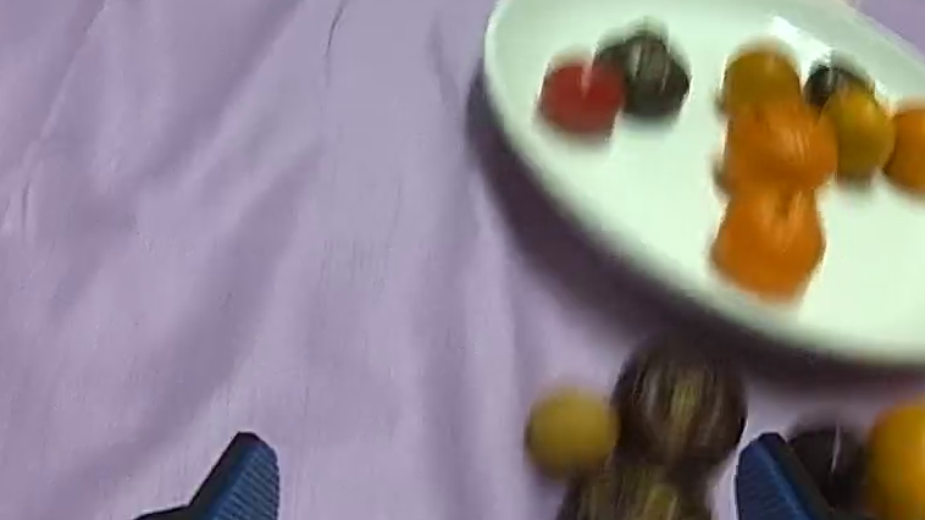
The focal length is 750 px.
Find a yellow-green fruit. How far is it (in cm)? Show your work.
Pixel: (575, 425)
Edges: (526, 433), (618, 433)
Apparent size = 618 − 526 = 92 px
Real size ≈ 2.4 cm
Distance from the camera = focal length × real size / apparent size = 750 × 2.4 / 92 = 19.6 cm
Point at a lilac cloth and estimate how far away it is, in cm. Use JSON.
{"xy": [140, 182], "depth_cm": 24.2}
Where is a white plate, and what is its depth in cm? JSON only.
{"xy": [914, 281], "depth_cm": 27.1}
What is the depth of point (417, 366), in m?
0.213
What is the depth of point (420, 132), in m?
0.285
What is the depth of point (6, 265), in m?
0.209
